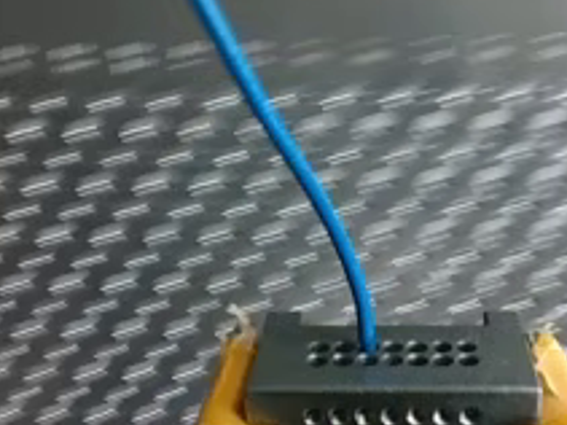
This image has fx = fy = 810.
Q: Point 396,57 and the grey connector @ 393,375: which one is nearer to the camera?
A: The grey connector @ 393,375.
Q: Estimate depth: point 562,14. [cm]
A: 25.4 centimeters.
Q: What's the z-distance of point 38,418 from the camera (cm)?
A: 34.4 centimeters.
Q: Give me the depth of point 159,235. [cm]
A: 30.4 centimeters.
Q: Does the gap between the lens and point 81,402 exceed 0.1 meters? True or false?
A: True.
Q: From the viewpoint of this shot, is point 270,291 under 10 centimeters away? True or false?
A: False.
